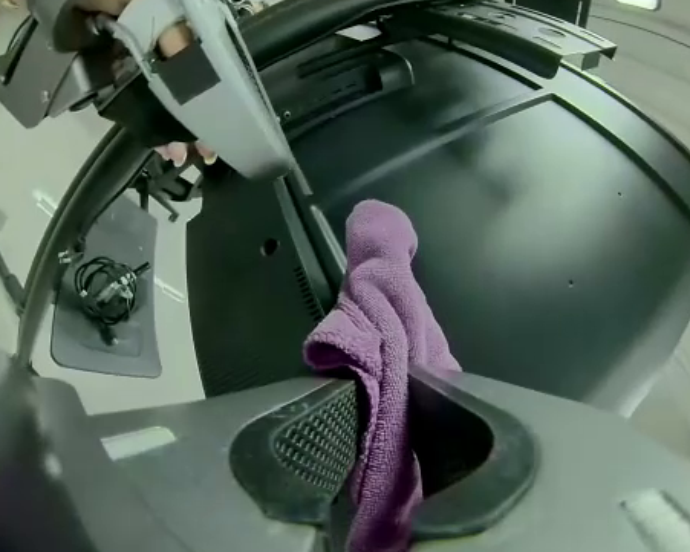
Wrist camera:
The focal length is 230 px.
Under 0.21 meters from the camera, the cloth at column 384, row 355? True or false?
True.
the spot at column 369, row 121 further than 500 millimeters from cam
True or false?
False.
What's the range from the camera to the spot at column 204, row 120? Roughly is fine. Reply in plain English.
The camera sees the spot at column 204, row 120 at a depth of 8 centimeters.
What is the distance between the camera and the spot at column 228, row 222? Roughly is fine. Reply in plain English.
The depth of the spot at column 228, row 222 is 19 centimeters.
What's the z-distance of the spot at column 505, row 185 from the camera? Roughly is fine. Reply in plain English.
The camera is separated from the spot at column 505, row 185 by 15 centimeters.
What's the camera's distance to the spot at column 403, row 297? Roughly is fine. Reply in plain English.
Seen from the camera, the spot at column 403, row 297 lies at a depth of 11 centimeters.
